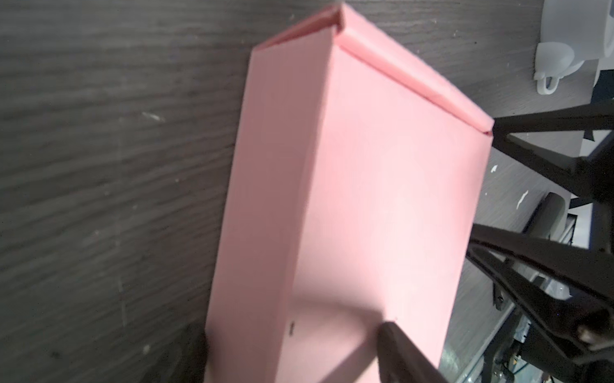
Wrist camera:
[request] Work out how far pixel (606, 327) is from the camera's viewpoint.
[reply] 13.1 centimeters
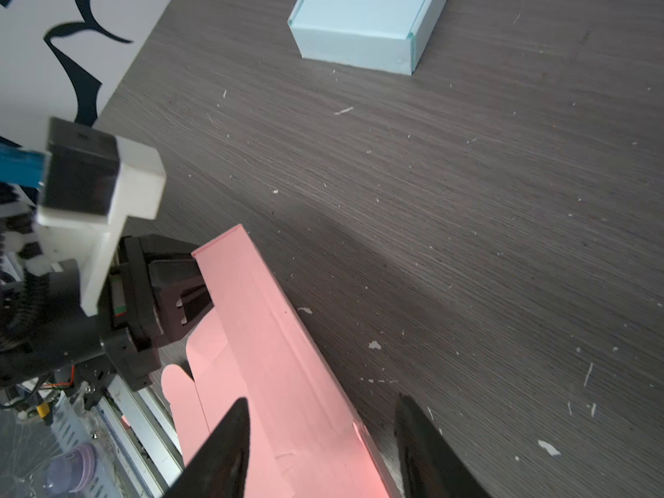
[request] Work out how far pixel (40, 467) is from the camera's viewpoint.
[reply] 33.2 centimeters
